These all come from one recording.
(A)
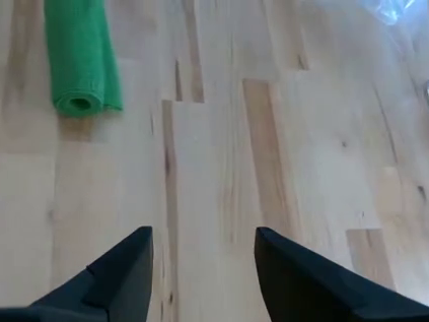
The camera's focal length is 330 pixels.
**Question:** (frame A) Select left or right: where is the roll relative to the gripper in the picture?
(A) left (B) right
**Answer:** A

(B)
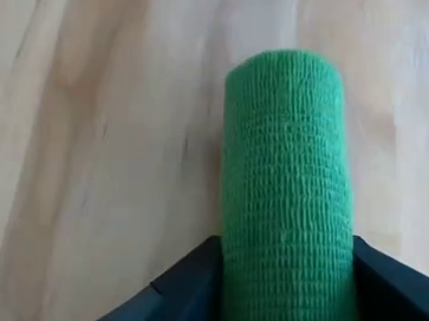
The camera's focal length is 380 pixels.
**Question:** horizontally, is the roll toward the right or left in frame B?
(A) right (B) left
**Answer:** A

